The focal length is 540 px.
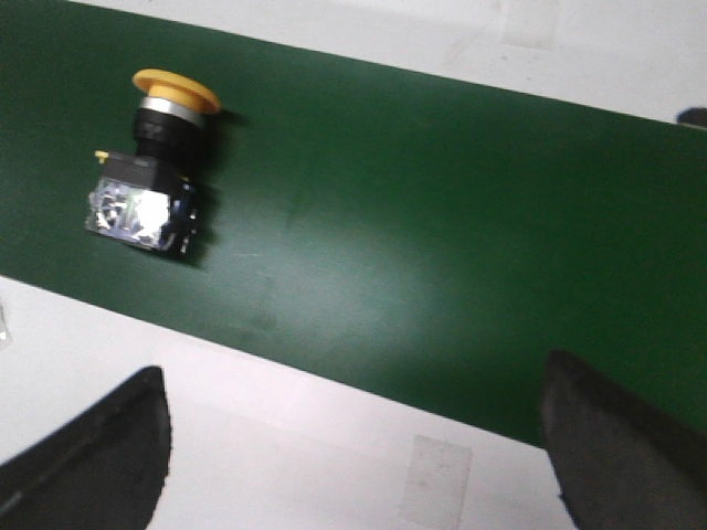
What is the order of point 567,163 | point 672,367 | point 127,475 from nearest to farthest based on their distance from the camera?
point 127,475
point 672,367
point 567,163

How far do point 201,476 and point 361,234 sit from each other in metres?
0.168

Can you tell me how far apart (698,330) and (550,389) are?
0.155 meters

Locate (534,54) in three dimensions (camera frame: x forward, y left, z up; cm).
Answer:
(32.8, -11.0, 11.8)

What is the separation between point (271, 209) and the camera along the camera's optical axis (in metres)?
0.257

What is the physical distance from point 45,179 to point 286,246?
128mm

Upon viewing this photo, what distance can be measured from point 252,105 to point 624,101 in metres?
0.212

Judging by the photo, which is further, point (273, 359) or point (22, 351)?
point (22, 351)

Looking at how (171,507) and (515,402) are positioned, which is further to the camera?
(171,507)

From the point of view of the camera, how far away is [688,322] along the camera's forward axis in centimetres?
22.7

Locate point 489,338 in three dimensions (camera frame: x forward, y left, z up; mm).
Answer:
(234, -60, -37)

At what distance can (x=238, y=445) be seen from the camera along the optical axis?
30.5 centimetres

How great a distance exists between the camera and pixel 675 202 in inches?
9.32

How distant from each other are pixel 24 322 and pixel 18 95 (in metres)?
0.136

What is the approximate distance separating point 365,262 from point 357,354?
0.136 feet

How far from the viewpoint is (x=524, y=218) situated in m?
0.243

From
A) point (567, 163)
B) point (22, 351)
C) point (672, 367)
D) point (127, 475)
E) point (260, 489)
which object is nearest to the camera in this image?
point (127, 475)

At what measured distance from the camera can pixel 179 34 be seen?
0.281 meters

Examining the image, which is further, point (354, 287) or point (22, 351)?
point (22, 351)

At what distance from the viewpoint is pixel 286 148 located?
26.2 centimetres

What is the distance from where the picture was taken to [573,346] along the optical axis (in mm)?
230

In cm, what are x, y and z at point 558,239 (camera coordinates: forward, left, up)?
(23.9, -9.1, 0.6)

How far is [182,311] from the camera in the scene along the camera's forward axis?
9.89 inches
